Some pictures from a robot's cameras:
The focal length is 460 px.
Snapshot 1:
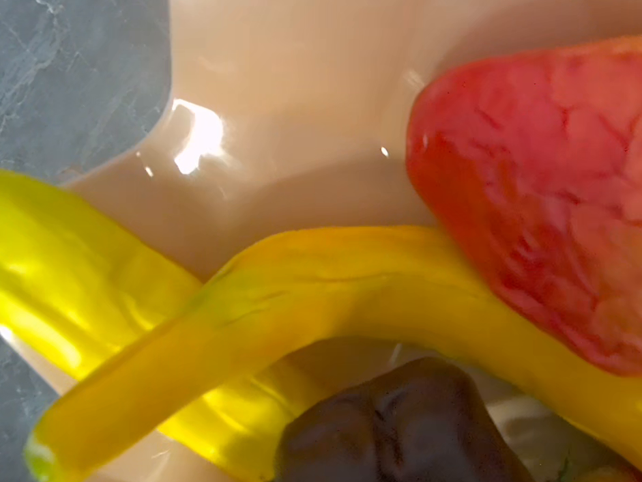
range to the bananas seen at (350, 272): 0.100 meters
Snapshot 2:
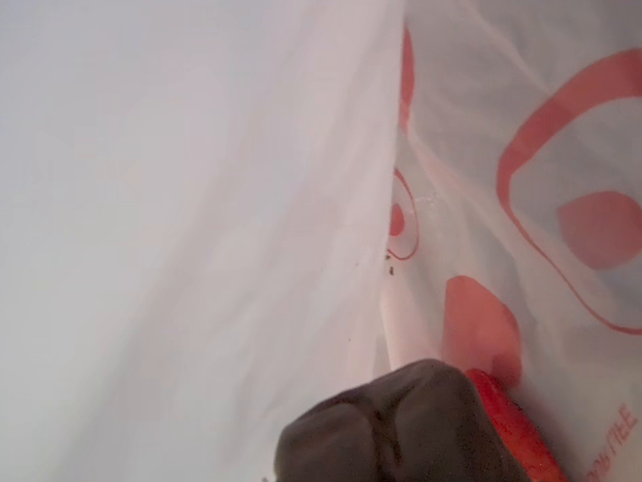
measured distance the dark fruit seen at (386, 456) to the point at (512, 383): 0.100 meters
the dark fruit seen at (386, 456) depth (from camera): 0.071 meters
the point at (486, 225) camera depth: 0.153 meters
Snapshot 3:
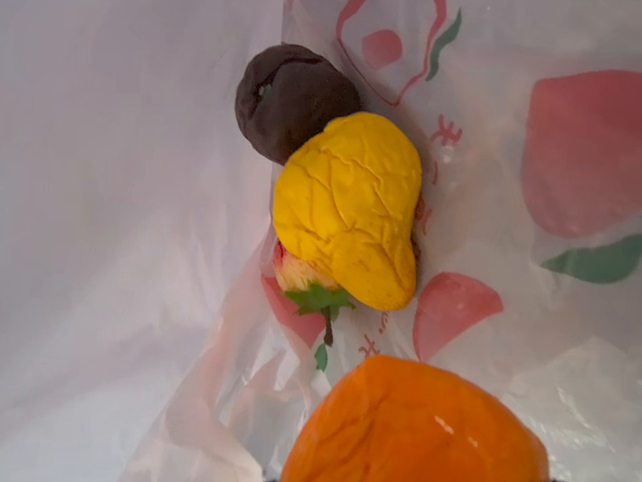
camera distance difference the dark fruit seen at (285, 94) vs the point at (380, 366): 0.119 meters
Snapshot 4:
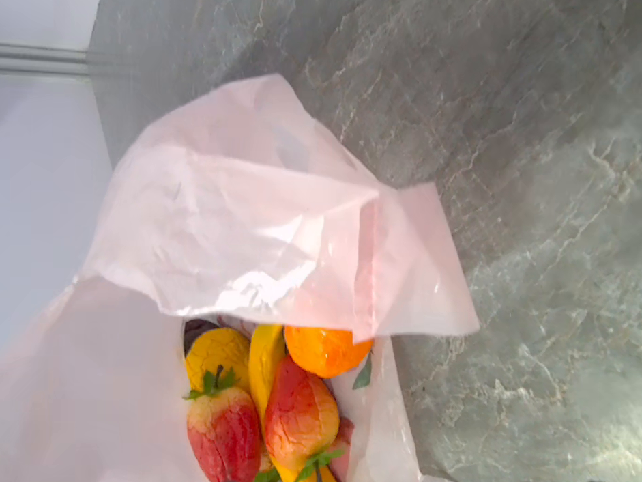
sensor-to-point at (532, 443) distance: 0.197 meters
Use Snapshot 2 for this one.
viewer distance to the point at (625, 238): 0.103 meters
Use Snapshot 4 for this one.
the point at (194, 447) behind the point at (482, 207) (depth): 0.164 meters
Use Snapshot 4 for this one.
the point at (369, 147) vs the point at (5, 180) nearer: the point at (369, 147)
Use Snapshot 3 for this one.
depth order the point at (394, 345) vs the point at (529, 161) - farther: the point at (394, 345)
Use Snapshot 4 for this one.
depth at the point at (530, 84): 0.175 meters
